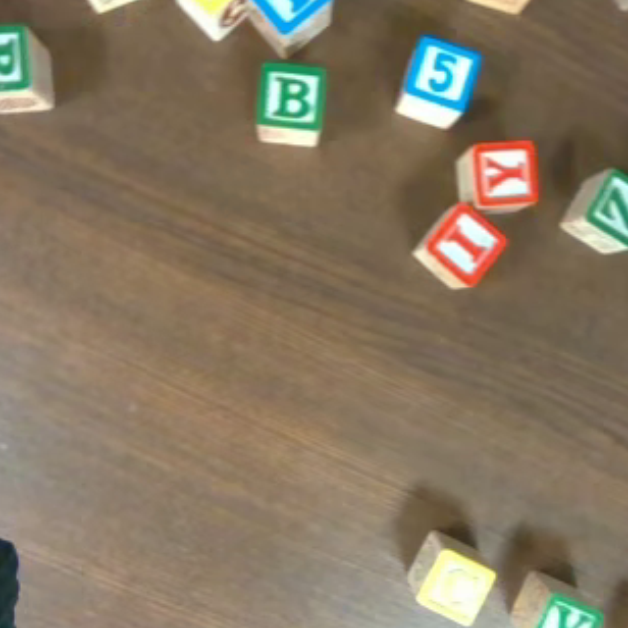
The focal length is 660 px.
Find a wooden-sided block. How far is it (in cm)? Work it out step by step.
Position in the image: (449, 573)
Edges: (434, 611), (466, 545)
Apparent size = sqrt((466 - 434)^2 + (611 - 545)^2) = 73 px
Physical size ≈ 3.5 cm
Depth = focal length * physical size / apparent size = 660 * 3.5 / 73 = 31.6 cm
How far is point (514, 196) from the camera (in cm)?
31.9
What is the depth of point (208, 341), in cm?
34.1
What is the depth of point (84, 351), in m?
0.337
